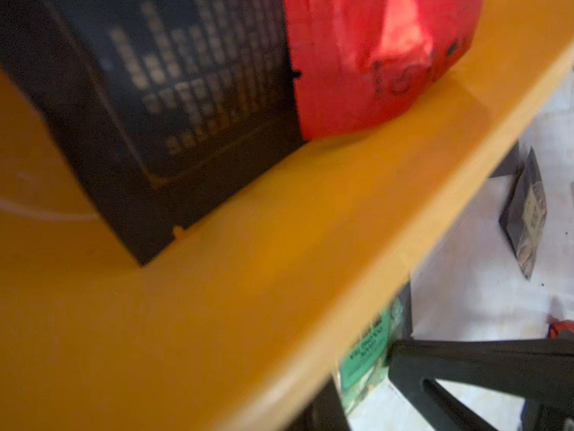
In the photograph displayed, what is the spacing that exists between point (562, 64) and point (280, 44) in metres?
0.07

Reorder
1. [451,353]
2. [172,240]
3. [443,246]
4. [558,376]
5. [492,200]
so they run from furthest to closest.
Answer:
1. [492,200]
2. [443,246]
3. [451,353]
4. [558,376]
5. [172,240]

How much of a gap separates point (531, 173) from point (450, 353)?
202 mm

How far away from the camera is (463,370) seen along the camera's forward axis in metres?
0.10

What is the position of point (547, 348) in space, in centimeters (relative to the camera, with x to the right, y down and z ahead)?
(11.3, 5.4, 10.5)

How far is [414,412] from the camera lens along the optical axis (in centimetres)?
14.7

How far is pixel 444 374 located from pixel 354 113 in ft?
0.37

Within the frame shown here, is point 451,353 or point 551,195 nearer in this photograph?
point 451,353

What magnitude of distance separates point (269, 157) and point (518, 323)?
28.9cm

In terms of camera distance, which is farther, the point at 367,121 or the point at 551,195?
the point at 551,195

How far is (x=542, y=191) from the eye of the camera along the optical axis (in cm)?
23.4

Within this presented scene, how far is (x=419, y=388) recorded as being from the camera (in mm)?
117

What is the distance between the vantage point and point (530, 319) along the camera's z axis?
24.0 centimetres

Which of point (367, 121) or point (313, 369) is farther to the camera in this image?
point (367, 121)

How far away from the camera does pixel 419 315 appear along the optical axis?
5.71 inches

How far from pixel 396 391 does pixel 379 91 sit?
0.15 metres

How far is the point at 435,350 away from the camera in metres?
0.12

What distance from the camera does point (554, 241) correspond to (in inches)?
10.52

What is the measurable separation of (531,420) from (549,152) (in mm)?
261

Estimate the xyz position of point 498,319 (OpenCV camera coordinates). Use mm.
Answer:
(174, 80, 201)

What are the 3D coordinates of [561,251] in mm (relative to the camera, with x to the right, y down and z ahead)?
(322, 40, 282)

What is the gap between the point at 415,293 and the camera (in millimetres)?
142

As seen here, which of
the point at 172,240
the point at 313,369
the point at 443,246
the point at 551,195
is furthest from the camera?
the point at 551,195
